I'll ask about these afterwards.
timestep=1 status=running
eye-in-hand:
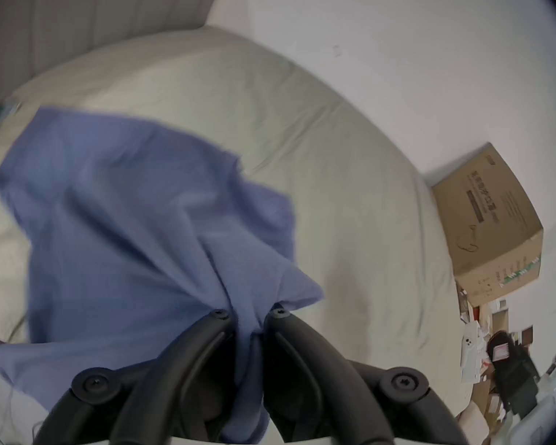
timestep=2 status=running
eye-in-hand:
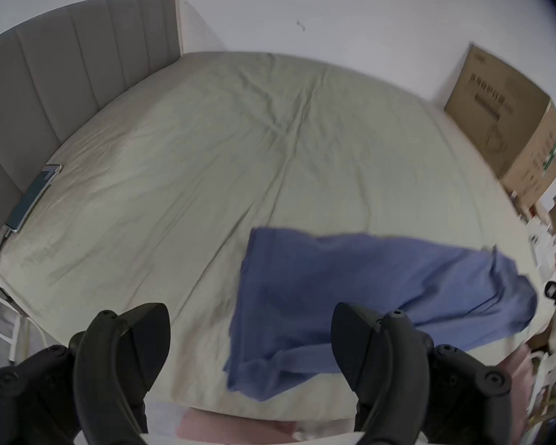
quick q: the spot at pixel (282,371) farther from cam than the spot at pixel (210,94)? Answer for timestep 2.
no
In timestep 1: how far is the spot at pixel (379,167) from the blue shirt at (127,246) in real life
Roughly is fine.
0.68 meters
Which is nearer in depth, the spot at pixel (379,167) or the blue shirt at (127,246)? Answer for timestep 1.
the blue shirt at (127,246)
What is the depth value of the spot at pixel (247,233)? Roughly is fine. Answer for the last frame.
0.24 meters
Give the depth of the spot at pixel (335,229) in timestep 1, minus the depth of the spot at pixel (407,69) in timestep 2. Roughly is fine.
-0.41 meters
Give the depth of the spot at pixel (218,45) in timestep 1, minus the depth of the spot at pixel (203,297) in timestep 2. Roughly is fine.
0.32 meters
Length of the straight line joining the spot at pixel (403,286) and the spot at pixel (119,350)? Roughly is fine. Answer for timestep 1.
0.49 meters
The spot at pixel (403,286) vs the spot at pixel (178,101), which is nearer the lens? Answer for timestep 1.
the spot at pixel (178,101)
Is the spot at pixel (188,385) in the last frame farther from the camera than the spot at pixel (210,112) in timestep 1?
no
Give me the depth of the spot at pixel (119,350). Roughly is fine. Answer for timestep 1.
0.12 meters
